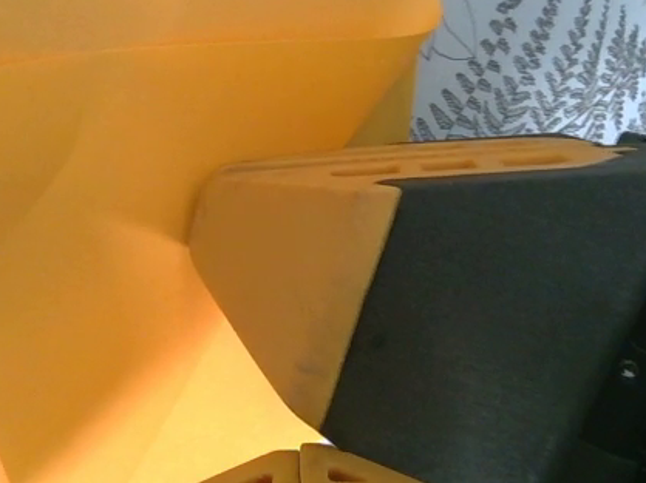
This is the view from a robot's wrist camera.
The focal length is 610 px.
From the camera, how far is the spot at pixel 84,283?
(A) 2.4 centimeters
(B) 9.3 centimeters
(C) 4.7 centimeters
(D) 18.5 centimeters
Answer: (B) 9.3 centimeters
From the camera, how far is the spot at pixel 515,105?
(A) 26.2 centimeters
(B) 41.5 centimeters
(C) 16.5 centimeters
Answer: (C) 16.5 centimeters
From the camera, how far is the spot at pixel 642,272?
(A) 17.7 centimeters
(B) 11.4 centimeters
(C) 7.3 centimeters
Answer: (C) 7.3 centimeters
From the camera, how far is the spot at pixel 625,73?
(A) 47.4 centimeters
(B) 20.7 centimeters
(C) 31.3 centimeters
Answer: (B) 20.7 centimeters
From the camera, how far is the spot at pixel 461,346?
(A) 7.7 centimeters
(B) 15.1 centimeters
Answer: (A) 7.7 centimeters
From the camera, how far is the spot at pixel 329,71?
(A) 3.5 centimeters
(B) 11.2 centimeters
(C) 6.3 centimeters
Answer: (B) 11.2 centimeters
